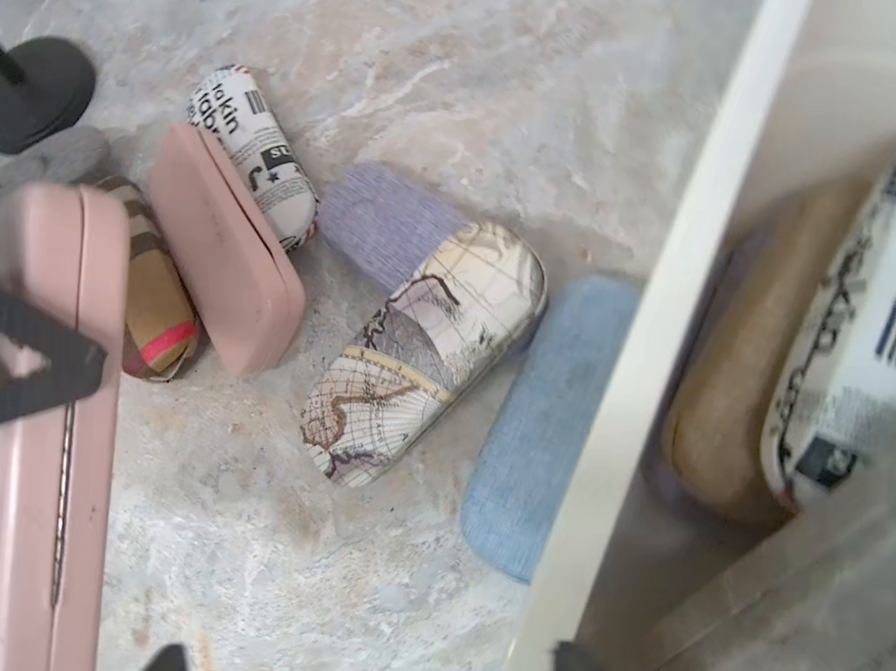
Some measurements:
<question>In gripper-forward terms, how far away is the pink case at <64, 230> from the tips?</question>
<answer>0.146 metres</answer>
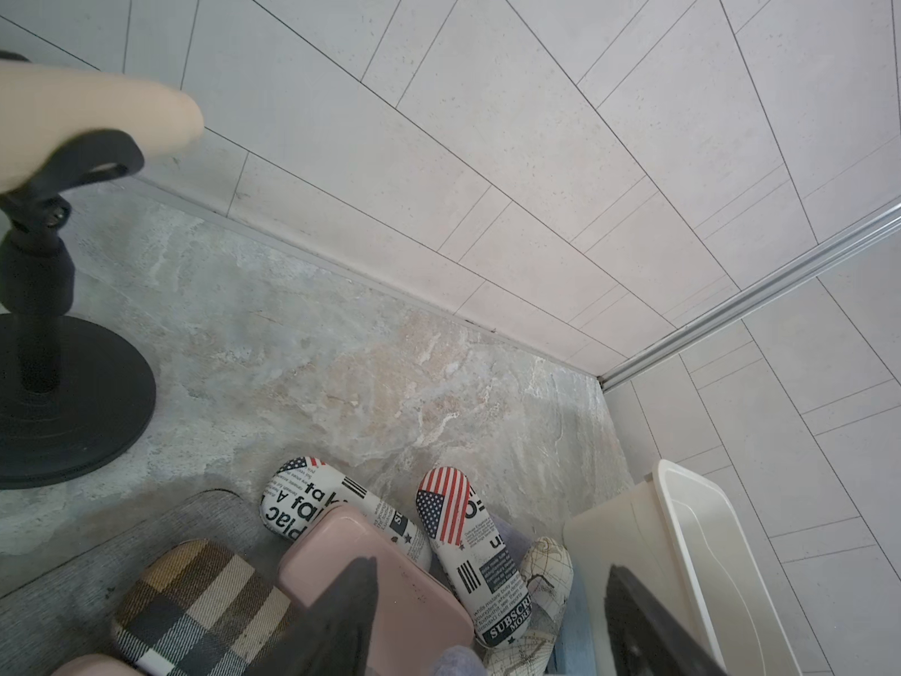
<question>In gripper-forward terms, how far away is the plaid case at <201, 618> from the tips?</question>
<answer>0.064 metres</answer>
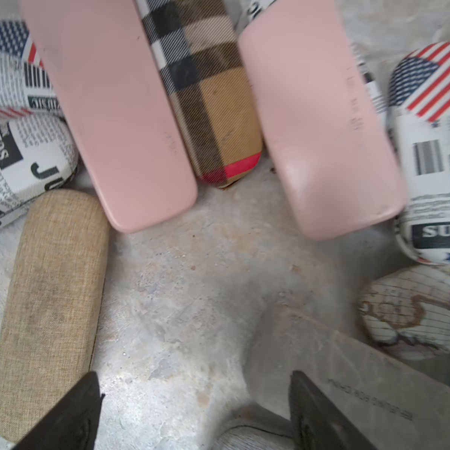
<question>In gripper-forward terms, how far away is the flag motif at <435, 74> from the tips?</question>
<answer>0.155 metres</answer>
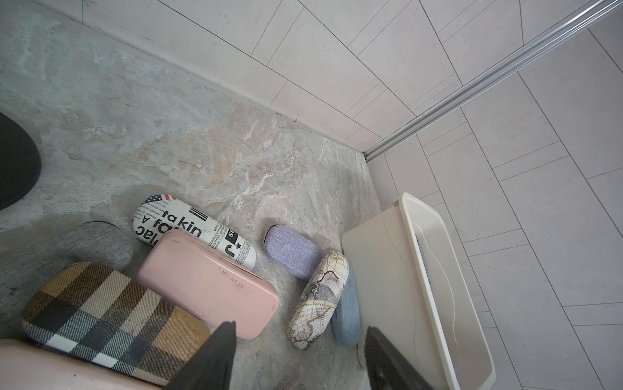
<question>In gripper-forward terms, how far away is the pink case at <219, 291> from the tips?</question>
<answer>0.122 metres</answer>
